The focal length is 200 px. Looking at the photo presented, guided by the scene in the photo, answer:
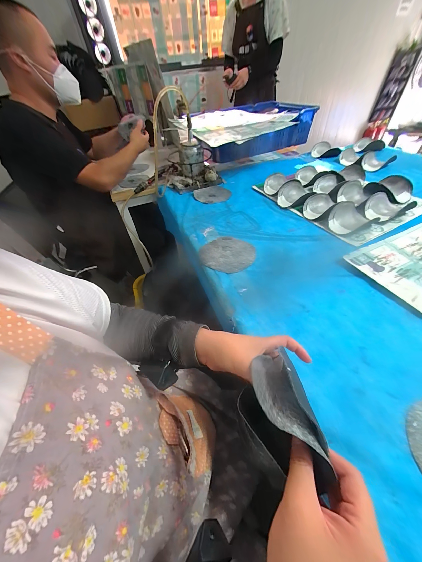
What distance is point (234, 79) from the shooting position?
1648mm

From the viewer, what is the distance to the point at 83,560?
0.521 ft

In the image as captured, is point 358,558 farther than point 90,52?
No

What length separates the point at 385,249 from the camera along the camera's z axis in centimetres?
52.8

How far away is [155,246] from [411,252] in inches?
42.59

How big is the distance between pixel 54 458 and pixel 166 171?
3.264ft

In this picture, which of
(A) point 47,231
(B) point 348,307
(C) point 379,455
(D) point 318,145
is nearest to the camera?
(C) point 379,455

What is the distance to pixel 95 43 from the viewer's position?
1.13 meters

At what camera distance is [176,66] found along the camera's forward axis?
1.48 metres

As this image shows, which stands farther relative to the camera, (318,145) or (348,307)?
(318,145)

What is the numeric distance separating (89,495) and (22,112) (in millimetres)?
1024

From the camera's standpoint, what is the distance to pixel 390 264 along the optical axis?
493 mm

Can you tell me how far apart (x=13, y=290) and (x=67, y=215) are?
35.23 inches

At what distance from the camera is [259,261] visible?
0.55m

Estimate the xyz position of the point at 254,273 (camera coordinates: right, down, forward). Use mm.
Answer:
(108, -18, 514)

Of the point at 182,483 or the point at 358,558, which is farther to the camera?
the point at 182,483

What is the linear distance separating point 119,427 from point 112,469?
0.04 m

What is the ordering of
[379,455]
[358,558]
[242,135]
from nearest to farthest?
[358,558] → [379,455] → [242,135]

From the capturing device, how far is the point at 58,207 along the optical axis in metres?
0.89

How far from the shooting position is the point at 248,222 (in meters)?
0.67

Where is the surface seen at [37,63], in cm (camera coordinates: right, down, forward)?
(-53.2, -66.7, 62.8)

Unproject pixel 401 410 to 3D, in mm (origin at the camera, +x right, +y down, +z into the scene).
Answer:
(274, 187, 295)

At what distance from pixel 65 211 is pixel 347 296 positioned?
109.4cm
